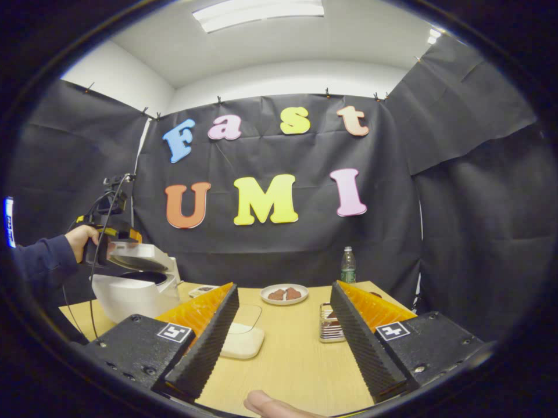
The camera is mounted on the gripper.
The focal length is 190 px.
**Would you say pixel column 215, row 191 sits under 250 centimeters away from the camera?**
yep

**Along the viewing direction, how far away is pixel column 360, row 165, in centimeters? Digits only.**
99.6

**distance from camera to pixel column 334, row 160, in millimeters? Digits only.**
1032

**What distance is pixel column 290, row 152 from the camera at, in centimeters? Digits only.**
106.5

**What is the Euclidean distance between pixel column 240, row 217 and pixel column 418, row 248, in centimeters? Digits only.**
108.0

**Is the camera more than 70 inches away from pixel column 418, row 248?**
nope

